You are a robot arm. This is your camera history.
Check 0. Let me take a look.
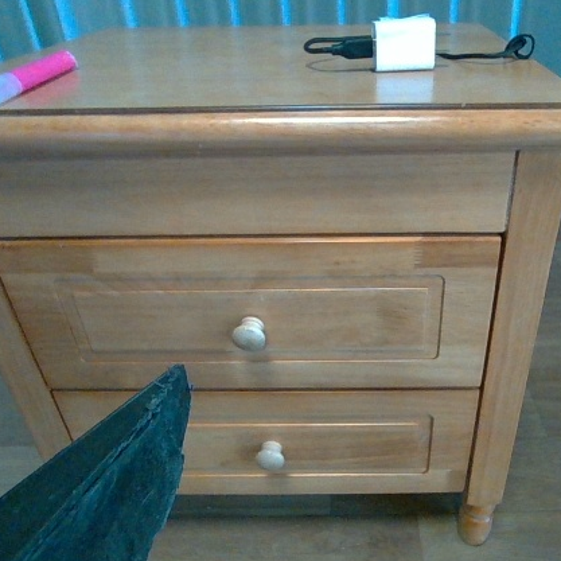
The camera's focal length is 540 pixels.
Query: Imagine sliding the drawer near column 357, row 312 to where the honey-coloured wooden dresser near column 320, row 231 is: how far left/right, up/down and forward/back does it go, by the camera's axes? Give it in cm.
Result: 2.6cm left, 6.0cm up, 3.4cm back
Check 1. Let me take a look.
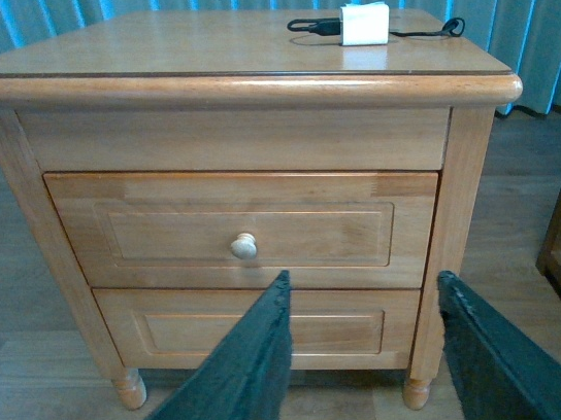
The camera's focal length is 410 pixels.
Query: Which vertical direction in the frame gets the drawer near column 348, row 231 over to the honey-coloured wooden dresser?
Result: up
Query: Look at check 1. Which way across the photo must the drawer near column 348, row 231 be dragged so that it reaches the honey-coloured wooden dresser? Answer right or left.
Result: left
